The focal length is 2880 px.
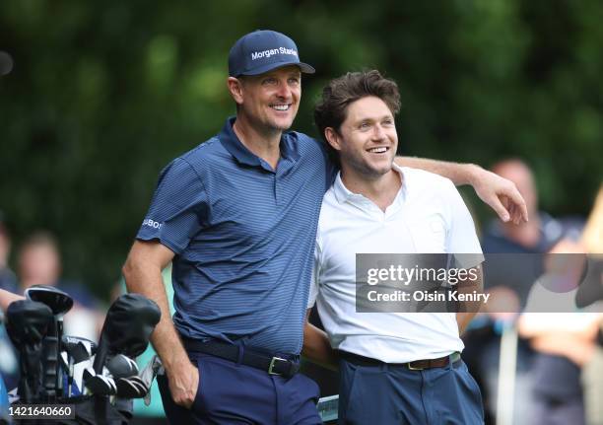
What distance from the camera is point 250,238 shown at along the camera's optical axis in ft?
38.7

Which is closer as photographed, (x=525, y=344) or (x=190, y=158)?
(x=190, y=158)

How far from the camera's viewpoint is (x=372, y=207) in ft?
40.3

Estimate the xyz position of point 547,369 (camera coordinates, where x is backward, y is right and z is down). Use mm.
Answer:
(-16937, 1445, 921)

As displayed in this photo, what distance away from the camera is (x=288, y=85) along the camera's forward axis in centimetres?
1235

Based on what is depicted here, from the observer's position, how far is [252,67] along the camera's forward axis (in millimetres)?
12203

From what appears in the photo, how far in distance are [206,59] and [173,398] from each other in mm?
24077

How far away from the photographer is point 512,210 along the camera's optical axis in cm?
1265

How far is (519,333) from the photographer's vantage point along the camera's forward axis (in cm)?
1678

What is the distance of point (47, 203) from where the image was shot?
34.4 metres

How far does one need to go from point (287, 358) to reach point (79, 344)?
52.3 inches

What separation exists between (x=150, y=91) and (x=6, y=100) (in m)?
1.78

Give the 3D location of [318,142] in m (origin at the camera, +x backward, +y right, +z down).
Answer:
(-13.08, 0.08, -0.32)

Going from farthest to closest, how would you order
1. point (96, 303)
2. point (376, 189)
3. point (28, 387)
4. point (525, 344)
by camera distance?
point (96, 303) > point (525, 344) > point (376, 189) > point (28, 387)

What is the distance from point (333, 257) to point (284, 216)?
335 mm

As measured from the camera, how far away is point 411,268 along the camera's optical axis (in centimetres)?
1218

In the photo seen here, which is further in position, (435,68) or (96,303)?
(435,68)

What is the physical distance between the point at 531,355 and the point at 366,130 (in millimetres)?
4801

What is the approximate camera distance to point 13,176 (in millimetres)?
34531

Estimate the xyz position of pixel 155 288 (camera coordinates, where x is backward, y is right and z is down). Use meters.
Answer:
(-11.73, -0.60, 0.31)

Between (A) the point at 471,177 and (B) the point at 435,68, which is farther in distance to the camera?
(B) the point at 435,68

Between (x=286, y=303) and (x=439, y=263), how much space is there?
0.84 m

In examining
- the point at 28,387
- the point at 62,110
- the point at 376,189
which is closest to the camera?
the point at 28,387
